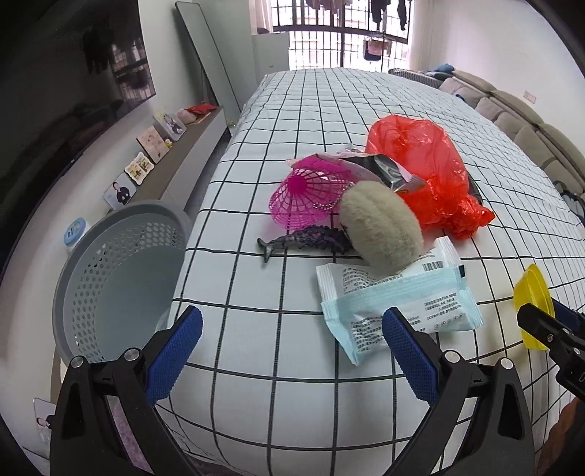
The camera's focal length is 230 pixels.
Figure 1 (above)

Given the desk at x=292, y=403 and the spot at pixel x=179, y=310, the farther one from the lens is the spot at pixel x=179, y=310.
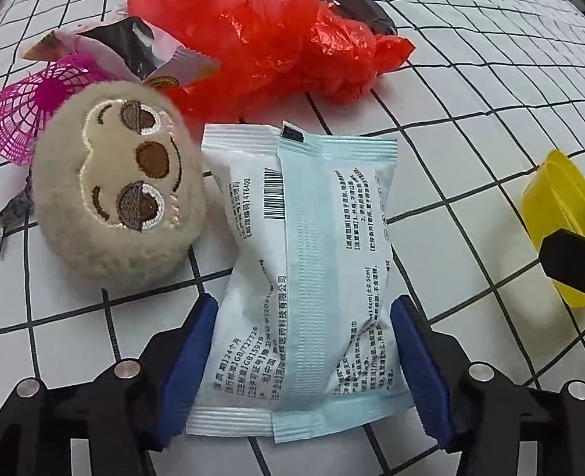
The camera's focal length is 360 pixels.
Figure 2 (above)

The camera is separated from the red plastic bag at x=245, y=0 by 0.118 m.
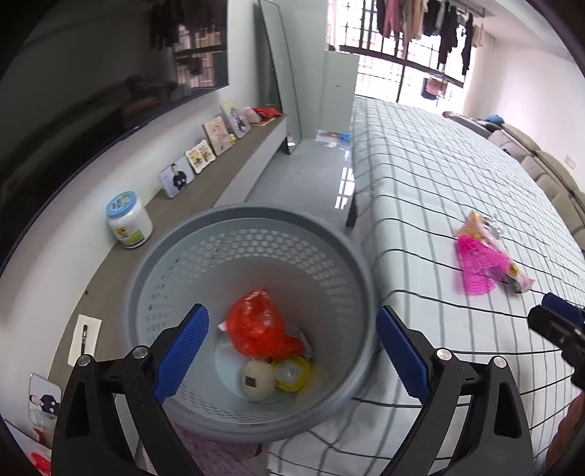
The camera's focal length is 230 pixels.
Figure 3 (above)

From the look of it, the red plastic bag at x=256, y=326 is 0.328 m from the camera.
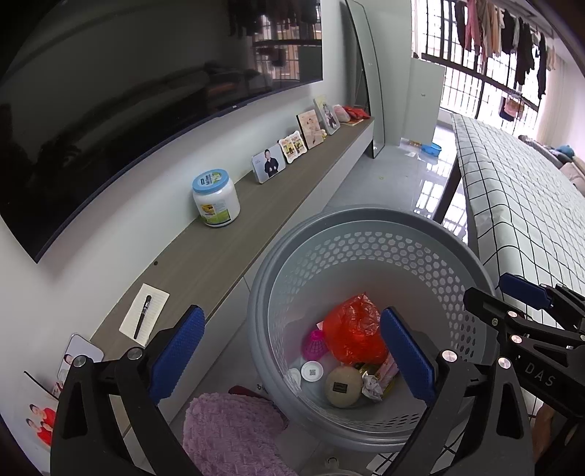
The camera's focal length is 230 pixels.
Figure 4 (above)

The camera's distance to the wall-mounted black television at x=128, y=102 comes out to 0.335 m.
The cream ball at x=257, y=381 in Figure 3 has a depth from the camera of 0.317 m.
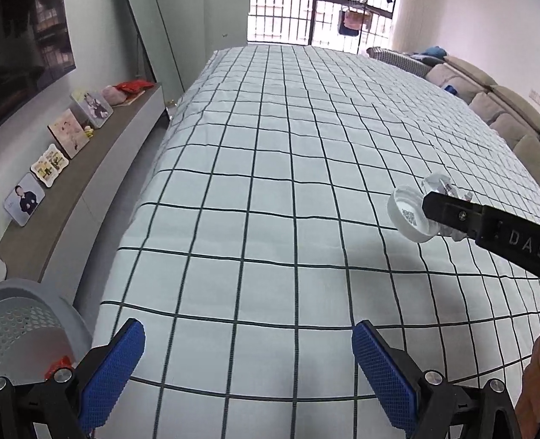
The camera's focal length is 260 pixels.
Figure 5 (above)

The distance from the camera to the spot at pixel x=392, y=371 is 0.070 m.
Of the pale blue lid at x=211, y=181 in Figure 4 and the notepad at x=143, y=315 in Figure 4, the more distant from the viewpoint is the pale blue lid.
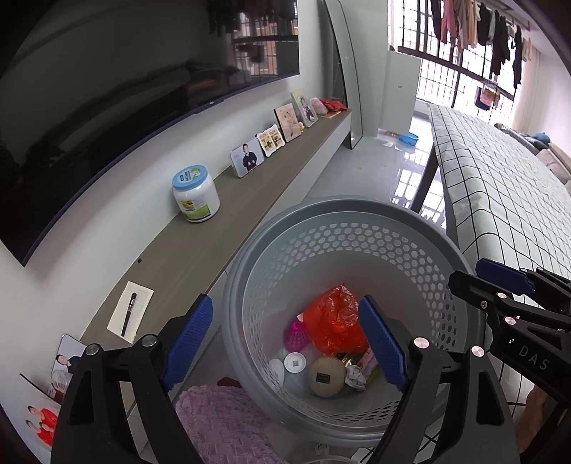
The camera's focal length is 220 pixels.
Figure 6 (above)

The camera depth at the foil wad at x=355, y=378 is 0.291 m.
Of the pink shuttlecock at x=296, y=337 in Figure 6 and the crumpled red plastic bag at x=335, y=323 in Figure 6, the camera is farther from the pink shuttlecock.
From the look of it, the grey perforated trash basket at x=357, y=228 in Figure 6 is 0.281 m from the camera.
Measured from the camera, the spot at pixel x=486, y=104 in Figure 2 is 0.196 m away.
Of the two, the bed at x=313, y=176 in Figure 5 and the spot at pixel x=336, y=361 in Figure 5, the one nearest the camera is the spot at pixel x=336, y=361 in Figure 5.
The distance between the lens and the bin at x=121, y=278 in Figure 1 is 0.317 m.
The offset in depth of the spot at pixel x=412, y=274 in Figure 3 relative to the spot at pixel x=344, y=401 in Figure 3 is 0.046 m.
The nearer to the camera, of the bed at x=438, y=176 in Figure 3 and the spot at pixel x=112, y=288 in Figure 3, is the bed at x=438, y=176 in Figure 3.
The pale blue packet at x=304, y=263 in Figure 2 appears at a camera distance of 0.101 m.
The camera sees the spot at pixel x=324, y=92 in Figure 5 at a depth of 0.440 m.
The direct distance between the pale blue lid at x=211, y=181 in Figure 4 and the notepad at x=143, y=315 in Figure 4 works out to 0.458 m.
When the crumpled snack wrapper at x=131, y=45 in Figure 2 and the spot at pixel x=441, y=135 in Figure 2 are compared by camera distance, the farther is the spot at pixel x=441, y=135 in Figure 2.
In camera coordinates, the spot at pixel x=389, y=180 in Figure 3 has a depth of 0.290 m.
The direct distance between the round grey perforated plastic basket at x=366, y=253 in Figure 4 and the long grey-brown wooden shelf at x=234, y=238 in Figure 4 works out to 0.487 m.
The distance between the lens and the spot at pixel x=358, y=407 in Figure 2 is 0.105 m.
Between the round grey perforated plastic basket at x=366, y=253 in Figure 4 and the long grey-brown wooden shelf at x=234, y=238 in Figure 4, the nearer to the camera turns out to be the round grey perforated plastic basket.
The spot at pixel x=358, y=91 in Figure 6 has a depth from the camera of 1.698 m.
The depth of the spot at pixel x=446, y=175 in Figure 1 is 0.139 m.
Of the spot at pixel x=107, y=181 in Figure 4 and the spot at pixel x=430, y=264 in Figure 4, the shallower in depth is the spot at pixel x=430, y=264 in Figure 4.
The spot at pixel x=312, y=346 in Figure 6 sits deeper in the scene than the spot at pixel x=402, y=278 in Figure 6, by 0.073 m.
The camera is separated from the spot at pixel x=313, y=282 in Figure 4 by 0.307 m.
